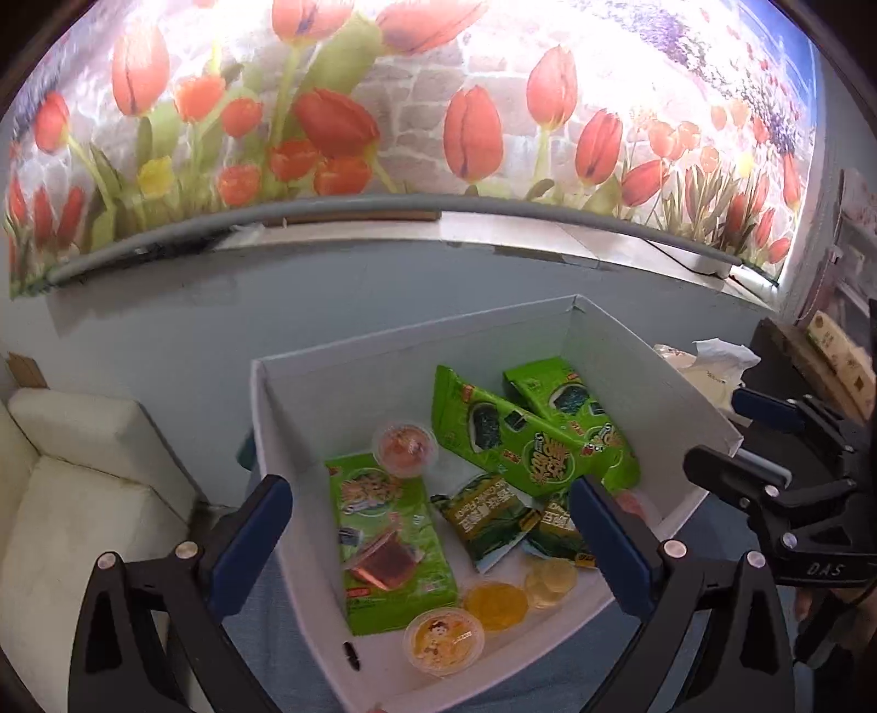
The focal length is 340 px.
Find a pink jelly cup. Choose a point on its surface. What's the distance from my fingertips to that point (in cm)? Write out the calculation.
Where the fingertips would meet: pixel (432, 467), depth ≈ 13.1 cm
Pink jelly cup: pixel (405, 445), depth ≈ 26.1 cm
Ahead = object depth - fingertip depth = 26.1 - 13.1 = 13.0 cm
Right of the fingertips ≈ -2.1 cm
Down from the fingertips ≈ 1.7 cm
Total distance = √(ahead² + right² + down²) = √(13.0² + (-2.1)² + 1.7²) = 13.3 cm
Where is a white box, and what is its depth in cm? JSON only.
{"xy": [619, 351], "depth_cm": 26.4}
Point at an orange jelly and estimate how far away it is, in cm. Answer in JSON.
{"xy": [495, 603], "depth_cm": 18.4}
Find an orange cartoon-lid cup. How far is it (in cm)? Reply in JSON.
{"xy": [444, 641], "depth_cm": 15.4}
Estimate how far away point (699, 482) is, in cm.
11.4
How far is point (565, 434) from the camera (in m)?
0.222
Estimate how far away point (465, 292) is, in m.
0.393
